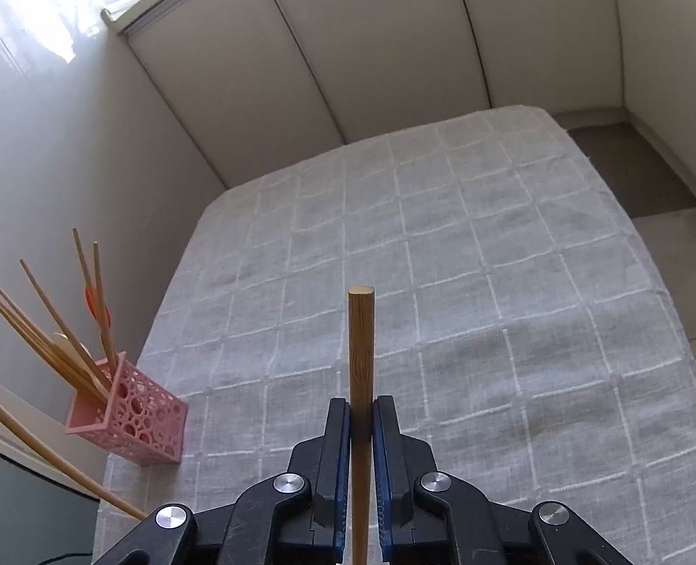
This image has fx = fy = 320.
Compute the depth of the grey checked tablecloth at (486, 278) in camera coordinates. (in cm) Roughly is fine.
Maybe 30 cm.
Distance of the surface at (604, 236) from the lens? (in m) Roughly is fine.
It's 0.28 m away.
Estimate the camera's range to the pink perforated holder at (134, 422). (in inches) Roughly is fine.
Approximately 10 in.
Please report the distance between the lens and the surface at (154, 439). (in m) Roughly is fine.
0.27 m from the camera.
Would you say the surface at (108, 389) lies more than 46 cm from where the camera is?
No
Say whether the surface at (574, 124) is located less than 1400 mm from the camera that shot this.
Yes
